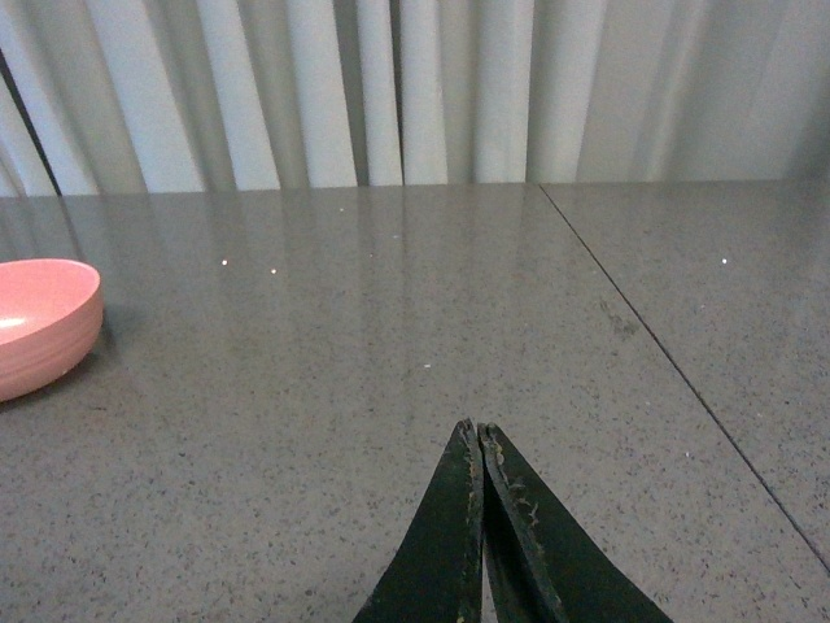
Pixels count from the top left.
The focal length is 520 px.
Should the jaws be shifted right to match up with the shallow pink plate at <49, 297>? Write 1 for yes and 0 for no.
0
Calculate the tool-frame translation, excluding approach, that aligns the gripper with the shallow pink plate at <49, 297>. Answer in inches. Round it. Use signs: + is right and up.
-11, -4
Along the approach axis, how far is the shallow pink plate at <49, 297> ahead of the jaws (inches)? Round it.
10
